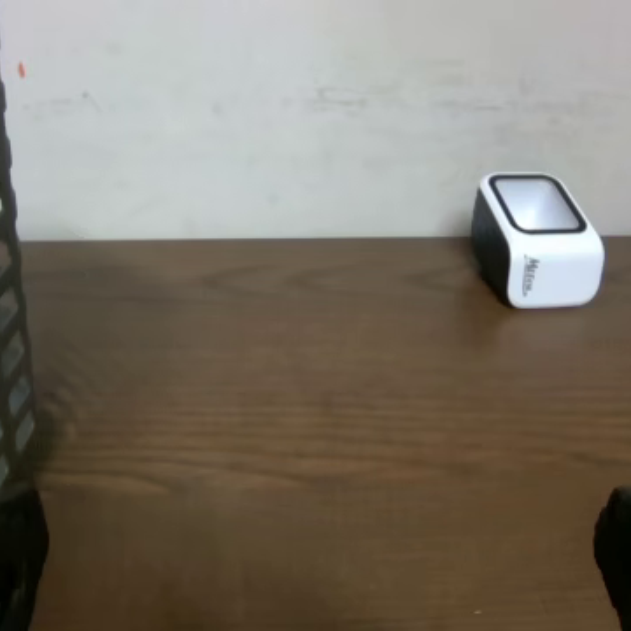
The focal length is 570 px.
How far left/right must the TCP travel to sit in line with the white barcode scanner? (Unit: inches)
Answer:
7 inches to the right
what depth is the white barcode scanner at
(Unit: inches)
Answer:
~19 inches
